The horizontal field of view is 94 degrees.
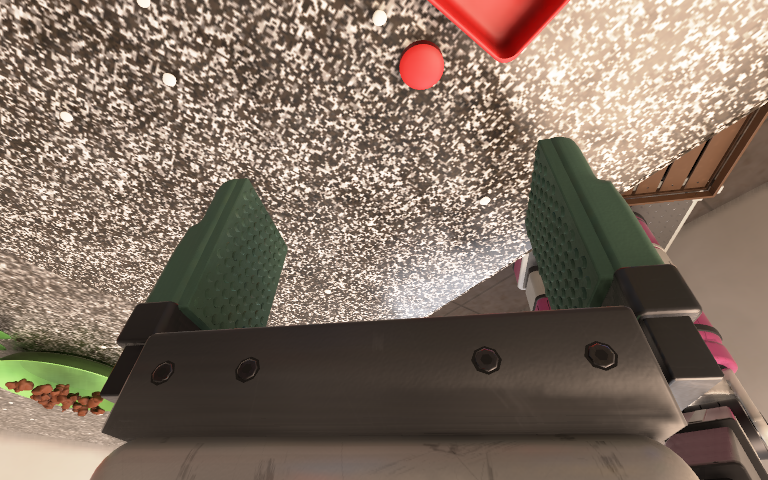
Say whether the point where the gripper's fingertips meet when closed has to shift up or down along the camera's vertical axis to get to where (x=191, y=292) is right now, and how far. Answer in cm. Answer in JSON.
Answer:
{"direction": "down", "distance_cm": 2.7}

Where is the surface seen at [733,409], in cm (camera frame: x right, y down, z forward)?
(78.2, 37.9, 80.9)

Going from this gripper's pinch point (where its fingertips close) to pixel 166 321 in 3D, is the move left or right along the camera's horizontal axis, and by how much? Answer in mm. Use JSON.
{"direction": "left", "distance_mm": 55}

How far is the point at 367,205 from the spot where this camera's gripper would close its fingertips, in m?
0.241

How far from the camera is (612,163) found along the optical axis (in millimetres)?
325

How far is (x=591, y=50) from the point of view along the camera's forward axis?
0.838 ft

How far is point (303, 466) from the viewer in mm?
54

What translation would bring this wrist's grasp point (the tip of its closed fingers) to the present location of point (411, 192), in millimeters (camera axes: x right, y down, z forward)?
(24, -33, 225)

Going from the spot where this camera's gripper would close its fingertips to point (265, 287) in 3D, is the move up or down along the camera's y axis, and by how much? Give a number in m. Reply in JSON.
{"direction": "down", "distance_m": 0.031}

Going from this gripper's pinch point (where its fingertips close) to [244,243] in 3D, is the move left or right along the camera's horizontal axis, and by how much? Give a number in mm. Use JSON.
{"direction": "left", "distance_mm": 49}

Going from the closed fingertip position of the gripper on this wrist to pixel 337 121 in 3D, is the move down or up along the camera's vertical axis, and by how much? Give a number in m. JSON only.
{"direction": "up", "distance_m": 0.085}

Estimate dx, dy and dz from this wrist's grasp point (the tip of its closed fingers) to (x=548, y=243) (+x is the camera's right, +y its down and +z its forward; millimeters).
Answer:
(46, 15, -22)

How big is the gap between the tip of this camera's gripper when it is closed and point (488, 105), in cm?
19.9

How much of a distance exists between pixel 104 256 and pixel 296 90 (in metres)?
0.346

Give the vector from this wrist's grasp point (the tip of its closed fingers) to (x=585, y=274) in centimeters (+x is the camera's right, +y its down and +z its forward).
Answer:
(4.3, 2.2, -4.9)

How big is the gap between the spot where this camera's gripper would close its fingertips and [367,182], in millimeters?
222

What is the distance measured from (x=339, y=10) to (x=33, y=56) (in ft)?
0.762

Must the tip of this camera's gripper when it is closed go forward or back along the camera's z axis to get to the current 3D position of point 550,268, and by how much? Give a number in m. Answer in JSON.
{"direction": "back", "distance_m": 0.022}

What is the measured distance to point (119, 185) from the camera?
358mm

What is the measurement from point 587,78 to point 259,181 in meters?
0.291
